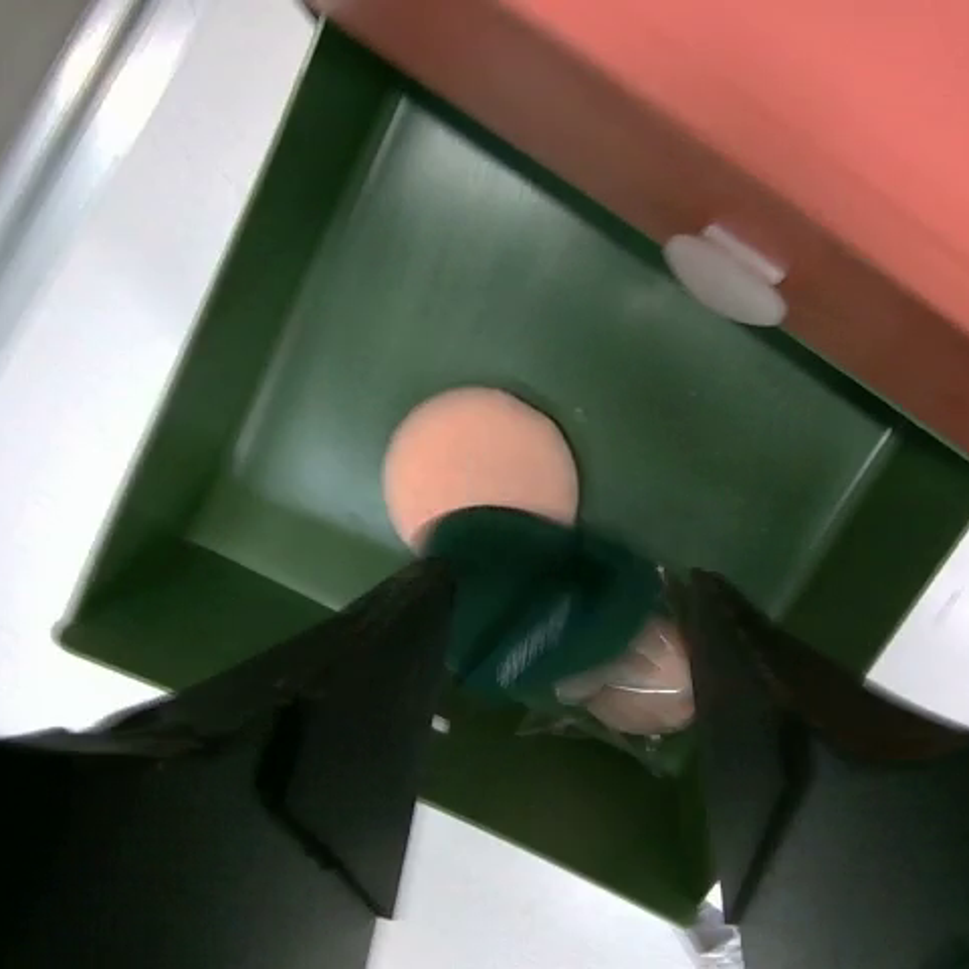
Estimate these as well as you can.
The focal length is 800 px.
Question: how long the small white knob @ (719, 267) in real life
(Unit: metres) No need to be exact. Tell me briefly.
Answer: It's 0.02 m long.

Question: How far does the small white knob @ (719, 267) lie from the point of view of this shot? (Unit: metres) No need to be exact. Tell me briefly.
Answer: It's roughly 0.13 m from the lens.

